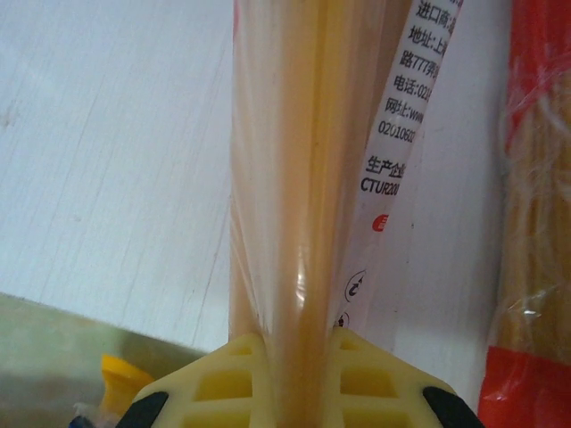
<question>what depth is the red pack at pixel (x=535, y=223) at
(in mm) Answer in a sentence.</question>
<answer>Seen from the camera, the red pack at pixel (x=535, y=223) lies at a depth of 120mm.</answer>
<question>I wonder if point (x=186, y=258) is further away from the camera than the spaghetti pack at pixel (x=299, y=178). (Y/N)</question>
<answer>Y</answer>
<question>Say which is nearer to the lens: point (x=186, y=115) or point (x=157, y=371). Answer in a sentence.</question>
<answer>When point (x=186, y=115) and point (x=157, y=371) are compared by distance to the camera, the closer is point (x=186, y=115).</answer>
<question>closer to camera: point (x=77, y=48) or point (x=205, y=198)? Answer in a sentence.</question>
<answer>Comparing point (x=77, y=48) and point (x=205, y=198), the smaller distance from the camera belongs to point (x=205, y=198).</answer>
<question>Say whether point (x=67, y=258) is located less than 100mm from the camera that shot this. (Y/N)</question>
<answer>N</answer>
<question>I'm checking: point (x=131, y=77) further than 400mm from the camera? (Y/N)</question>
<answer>N</answer>
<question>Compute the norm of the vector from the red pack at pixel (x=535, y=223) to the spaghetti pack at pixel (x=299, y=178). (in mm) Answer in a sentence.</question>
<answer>The Euclidean distance from the red pack at pixel (x=535, y=223) to the spaghetti pack at pixel (x=299, y=178) measures 99mm.</answer>
